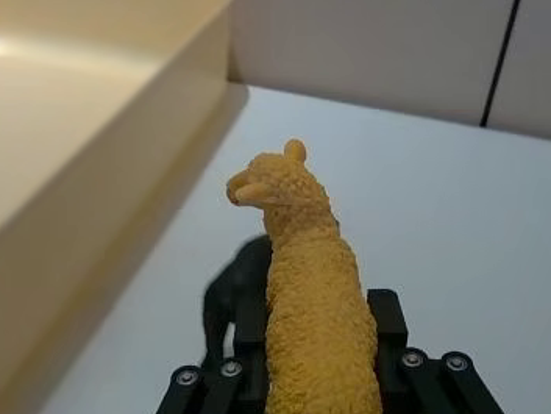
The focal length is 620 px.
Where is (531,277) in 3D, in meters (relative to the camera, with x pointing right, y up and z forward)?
(0.140, -0.038, 0.329)

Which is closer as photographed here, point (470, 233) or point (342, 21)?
point (470, 233)

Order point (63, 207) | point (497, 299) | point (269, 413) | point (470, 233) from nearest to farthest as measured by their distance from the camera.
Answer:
point (269, 413), point (63, 207), point (497, 299), point (470, 233)

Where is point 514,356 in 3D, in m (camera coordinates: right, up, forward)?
(0.113, -0.071, 0.286)

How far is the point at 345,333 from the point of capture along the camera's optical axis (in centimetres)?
14.9

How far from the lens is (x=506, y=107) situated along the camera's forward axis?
1.433 ft

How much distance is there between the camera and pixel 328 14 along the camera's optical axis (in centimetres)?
43.0

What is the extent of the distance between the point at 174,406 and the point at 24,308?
12.5 centimetres

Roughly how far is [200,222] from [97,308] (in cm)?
7.7

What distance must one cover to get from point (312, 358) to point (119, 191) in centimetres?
17.9

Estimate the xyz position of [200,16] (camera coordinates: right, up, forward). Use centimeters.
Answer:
(-5.3, 13.6, 43.7)

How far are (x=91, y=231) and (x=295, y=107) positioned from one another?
8.21 inches

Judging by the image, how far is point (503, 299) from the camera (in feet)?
1.035

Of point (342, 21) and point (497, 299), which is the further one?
point (342, 21)

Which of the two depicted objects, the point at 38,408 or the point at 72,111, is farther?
the point at 72,111

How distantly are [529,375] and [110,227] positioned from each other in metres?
0.209

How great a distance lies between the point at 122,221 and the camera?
316 mm

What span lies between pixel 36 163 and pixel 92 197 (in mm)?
130

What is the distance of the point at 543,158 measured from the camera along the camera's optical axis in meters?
0.413

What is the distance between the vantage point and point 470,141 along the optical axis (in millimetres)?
421

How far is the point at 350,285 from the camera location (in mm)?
160

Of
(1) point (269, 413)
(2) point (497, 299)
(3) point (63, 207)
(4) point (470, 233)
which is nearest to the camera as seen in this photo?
(1) point (269, 413)

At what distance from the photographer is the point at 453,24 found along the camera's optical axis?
41.2 centimetres
